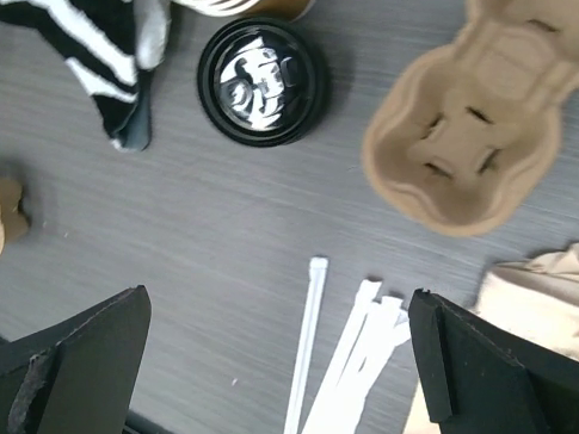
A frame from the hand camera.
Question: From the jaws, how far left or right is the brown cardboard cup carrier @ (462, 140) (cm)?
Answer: Right: 12.3 centimeters

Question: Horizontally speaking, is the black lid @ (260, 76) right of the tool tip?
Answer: No

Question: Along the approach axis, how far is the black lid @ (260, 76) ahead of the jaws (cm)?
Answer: 23.1 centimeters

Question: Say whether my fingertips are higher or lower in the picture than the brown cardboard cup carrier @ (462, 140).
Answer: Lower

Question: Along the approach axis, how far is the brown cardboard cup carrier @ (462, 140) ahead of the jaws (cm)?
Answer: 18.1 centimeters

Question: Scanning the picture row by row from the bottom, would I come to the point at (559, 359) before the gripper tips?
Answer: Yes

